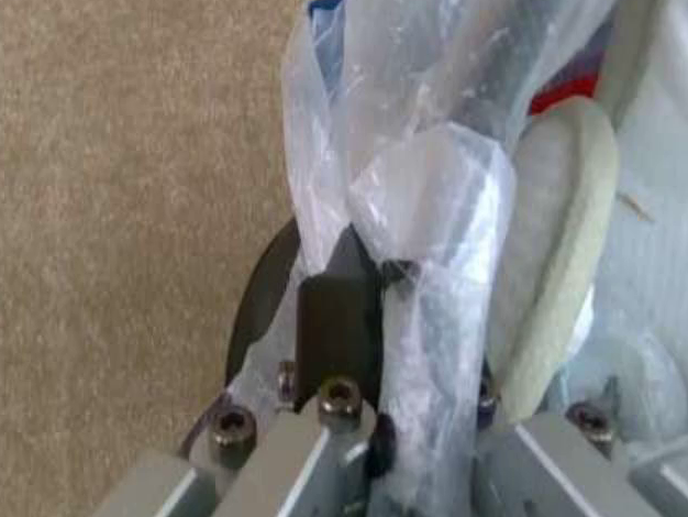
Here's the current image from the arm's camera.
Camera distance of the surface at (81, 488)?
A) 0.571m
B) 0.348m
B)
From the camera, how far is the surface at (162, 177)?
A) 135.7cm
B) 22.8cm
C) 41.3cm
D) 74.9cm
C)
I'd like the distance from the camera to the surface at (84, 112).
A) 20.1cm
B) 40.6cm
B)
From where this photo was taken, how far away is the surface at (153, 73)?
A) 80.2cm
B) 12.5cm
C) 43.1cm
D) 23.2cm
C)
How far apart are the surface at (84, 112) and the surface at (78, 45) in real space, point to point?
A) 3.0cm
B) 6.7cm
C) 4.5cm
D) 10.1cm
C)
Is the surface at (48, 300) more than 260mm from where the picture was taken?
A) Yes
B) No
A)
